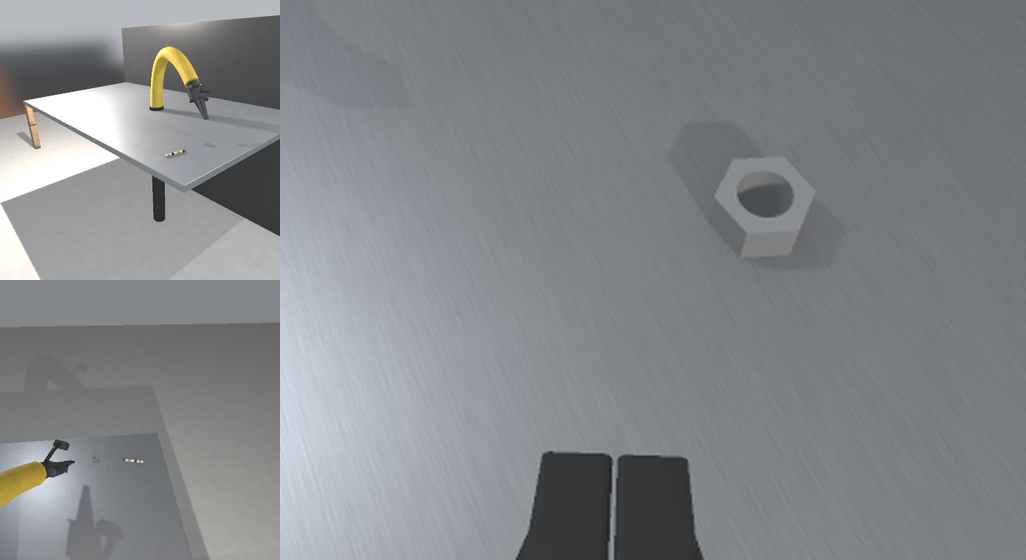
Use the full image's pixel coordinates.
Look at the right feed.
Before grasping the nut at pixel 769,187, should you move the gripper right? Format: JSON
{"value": true}

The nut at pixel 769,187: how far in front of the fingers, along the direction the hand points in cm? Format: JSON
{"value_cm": 13.2}

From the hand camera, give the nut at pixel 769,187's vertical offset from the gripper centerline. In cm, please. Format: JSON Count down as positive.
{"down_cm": -0.5}

